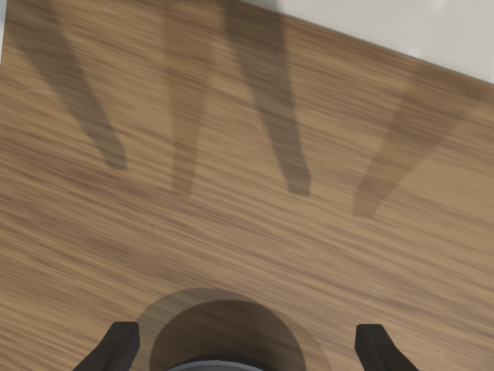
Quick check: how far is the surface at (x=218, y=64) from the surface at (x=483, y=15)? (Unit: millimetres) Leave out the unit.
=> 137
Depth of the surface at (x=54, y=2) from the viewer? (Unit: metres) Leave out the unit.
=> 0.182
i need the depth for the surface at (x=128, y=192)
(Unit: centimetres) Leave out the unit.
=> 20.5
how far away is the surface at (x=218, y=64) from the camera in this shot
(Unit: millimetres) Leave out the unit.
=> 178
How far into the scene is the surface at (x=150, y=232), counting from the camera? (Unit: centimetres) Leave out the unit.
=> 21.0
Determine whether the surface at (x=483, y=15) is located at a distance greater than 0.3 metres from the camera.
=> nope
